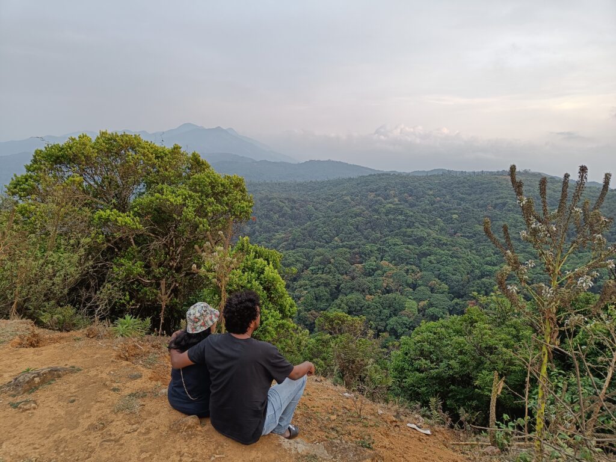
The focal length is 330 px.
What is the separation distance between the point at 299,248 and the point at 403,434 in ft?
194

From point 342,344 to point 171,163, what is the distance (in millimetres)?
8747

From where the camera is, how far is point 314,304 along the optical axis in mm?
39844

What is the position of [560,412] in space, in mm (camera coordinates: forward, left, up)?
(2564, -1988, -1429)

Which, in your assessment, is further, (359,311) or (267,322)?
(359,311)

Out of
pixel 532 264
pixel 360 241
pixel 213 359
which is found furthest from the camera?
pixel 360 241

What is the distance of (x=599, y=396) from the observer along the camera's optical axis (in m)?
2.10

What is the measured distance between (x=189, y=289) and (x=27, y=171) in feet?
17.2

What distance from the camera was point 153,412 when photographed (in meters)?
3.21

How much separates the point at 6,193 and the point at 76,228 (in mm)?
2077

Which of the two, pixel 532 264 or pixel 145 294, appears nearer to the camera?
pixel 532 264

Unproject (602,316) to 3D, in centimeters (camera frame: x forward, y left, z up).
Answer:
(247, -224, -65)

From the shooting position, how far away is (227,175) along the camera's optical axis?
10406 millimetres

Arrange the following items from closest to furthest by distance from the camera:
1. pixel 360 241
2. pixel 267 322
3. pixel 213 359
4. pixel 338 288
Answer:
pixel 213 359, pixel 267 322, pixel 338 288, pixel 360 241

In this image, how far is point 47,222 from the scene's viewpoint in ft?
22.2

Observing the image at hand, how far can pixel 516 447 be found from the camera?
11.5ft

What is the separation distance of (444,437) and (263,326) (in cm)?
533

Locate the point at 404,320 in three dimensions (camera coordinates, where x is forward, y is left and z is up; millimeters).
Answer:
(33594, -9965, -9282)

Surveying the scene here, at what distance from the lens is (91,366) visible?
4.14 m

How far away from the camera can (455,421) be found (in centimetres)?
880

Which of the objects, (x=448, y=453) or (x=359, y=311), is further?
(x=359, y=311)

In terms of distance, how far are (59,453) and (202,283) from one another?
755 cm

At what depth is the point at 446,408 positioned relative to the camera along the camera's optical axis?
398 inches
